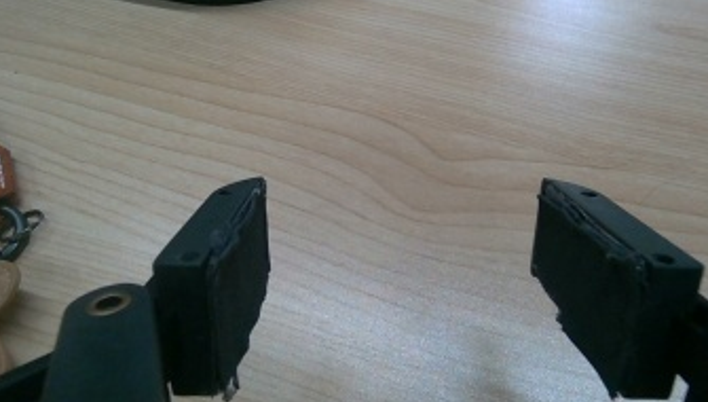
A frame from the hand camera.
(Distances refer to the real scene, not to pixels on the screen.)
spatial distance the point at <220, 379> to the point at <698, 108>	19.9cm
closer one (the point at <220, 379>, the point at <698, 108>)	the point at <220, 379>
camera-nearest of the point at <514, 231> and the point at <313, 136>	the point at <514, 231>
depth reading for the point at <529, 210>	15.8cm
